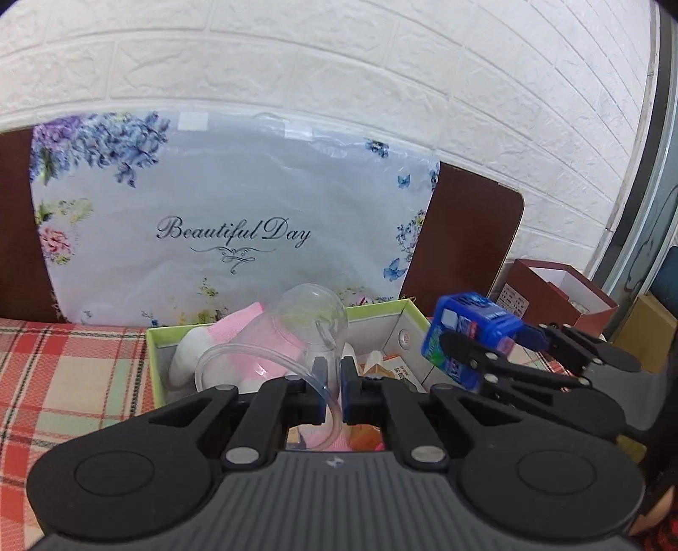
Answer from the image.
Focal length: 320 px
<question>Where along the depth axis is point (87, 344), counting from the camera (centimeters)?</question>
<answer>28.5cm</answer>
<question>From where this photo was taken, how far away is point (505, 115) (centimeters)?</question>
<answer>36.4cm</answer>
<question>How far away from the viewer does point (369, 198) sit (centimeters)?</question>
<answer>35.5cm</answer>
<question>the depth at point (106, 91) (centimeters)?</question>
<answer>20.7cm</answer>
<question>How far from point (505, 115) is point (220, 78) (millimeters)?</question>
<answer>385mm</answer>
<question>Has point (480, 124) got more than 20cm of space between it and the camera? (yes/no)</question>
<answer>yes</answer>
